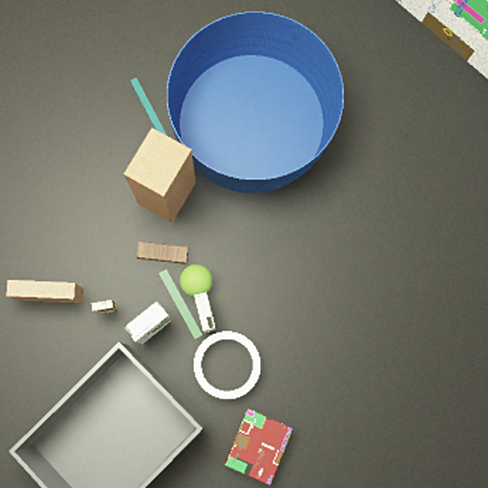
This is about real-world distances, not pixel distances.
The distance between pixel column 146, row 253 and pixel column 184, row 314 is 107mm.
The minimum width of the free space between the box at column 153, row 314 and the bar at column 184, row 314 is 16mm.
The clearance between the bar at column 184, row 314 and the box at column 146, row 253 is 12mm.
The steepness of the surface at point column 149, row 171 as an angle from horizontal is 0 deg.
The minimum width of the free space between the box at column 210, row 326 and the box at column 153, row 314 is 41mm.
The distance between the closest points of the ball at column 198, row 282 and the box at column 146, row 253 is 9mm.
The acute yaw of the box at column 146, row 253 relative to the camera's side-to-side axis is 6 deg.
